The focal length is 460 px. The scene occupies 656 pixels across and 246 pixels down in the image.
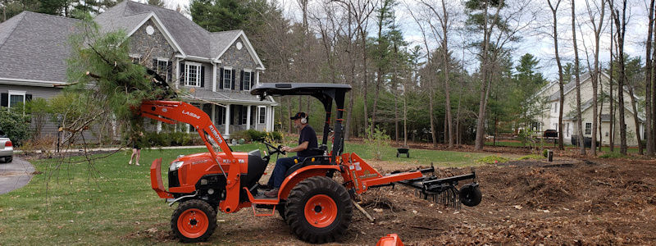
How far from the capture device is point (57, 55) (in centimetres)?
2408

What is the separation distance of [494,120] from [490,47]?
7.77m

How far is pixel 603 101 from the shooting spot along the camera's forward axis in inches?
1567

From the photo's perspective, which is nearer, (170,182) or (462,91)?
(170,182)

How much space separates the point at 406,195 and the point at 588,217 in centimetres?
346

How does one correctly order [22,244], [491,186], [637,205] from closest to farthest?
[22,244] → [637,205] → [491,186]

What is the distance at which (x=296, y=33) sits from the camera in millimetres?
40594

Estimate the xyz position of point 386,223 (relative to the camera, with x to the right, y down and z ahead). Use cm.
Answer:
(97, 166, 754)

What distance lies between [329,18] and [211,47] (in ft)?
30.0

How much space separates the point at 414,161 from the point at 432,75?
1582 centimetres

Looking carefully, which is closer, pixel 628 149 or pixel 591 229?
pixel 591 229

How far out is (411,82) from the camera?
35500mm

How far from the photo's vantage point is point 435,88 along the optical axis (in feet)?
122

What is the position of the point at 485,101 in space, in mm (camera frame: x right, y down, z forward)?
(10624, -1470, 30859)

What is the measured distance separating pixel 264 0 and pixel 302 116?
40.9 meters

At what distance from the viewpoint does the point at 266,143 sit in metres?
6.42

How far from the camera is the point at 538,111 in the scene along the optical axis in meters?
37.2

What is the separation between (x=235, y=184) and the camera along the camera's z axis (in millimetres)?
6230

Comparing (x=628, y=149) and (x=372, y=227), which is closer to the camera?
(x=372, y=227)

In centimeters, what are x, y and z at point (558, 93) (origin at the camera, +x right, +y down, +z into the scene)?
(2594, -336, 5125)

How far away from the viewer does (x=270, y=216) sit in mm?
7918

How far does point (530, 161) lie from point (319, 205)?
13977mm

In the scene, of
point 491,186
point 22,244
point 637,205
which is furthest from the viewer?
point 491,186
